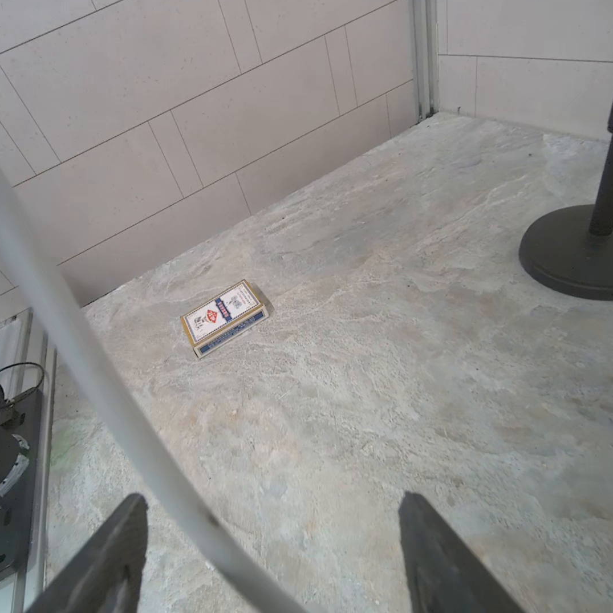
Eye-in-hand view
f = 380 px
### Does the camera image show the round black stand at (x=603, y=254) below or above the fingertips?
Above

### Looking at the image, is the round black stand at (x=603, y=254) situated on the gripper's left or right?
Right

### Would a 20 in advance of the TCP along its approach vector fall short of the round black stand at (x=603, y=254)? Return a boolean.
False

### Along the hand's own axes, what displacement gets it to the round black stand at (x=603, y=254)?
Right by 11.1 in / down by 1.3 in / forward by 9.7 in

